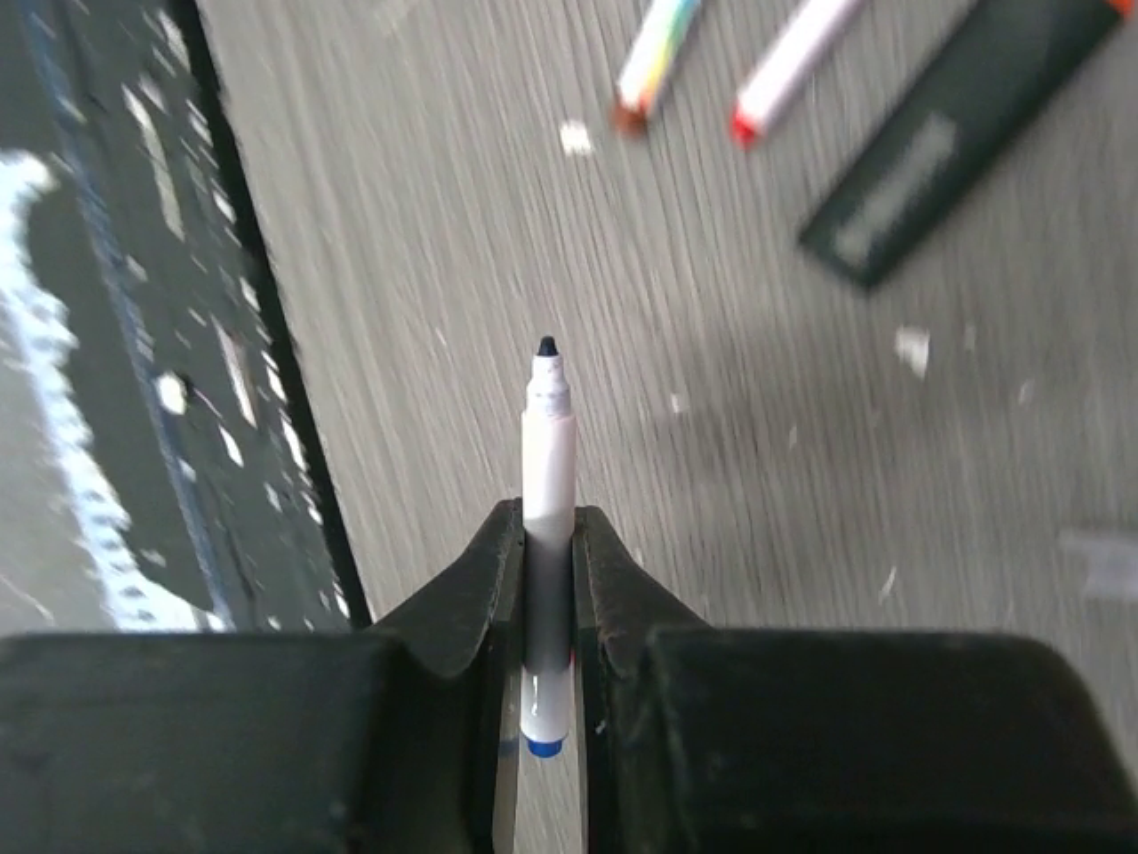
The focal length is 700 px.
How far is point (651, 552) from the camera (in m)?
0.21
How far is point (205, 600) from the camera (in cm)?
28.4
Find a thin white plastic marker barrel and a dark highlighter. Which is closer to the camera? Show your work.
Thin white plastic marker barrel: at (546, 418), depth ≈ 11.5 cm
Dark highlighter: at (1014, 52), depth ≈ 14.4 cm
Compare the depths: 11.5 < 14.4
Closer to the camera: thin white plastic marker barrel
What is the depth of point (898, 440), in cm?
18.2
